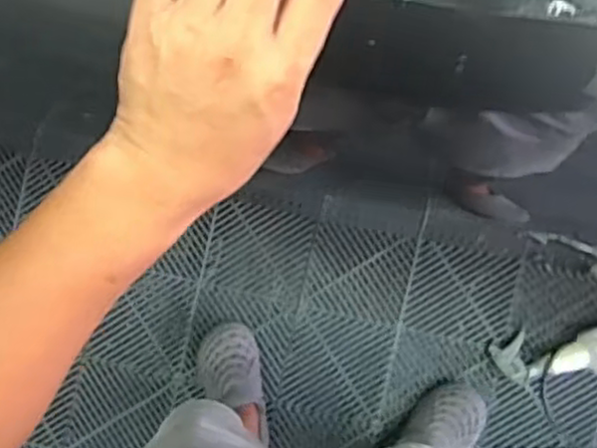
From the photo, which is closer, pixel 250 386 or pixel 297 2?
pixel 297 2

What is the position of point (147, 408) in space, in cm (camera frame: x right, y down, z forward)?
(-29.7, 36.6, 134.9)

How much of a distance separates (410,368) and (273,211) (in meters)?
0.39

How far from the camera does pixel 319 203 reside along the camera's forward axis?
1.36 m

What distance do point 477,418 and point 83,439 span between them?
748 millimetres

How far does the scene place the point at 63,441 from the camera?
4.314 feet

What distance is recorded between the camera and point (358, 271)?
1.37 m

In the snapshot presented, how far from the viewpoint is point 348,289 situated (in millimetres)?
1373

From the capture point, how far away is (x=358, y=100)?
52.39 inches

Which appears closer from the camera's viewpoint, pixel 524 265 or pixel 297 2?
pixel 297 2

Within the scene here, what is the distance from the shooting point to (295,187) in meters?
1.36

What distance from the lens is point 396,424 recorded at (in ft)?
4.41

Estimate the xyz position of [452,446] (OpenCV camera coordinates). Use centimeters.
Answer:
(27.7, 40.8, 132.5)

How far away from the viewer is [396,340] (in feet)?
4.48

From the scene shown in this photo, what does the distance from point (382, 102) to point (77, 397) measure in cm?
80.6

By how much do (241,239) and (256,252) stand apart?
0.04 meters

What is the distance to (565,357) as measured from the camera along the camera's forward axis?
135.3 cm

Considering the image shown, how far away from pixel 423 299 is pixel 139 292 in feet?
1.78

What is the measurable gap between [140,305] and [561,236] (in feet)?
2.57

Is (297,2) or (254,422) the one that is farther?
(254,422)

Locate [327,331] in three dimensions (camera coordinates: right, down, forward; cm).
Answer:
(5.4, 20.6, 136.7)
